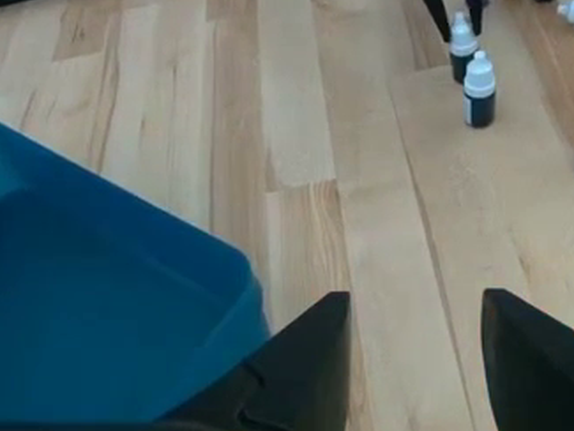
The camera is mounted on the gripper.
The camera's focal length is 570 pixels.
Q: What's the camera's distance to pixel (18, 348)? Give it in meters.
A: About 0.332 meters.
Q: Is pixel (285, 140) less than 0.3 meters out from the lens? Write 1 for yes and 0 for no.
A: 0
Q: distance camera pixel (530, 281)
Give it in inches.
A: 10.7 inches, roughly.
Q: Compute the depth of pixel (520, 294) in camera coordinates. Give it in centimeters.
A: 27.0 centimeters, roughly.
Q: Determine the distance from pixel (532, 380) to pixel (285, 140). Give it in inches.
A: approx 12.2 inches
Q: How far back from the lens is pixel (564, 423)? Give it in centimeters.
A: 6.7 centimeters or so.
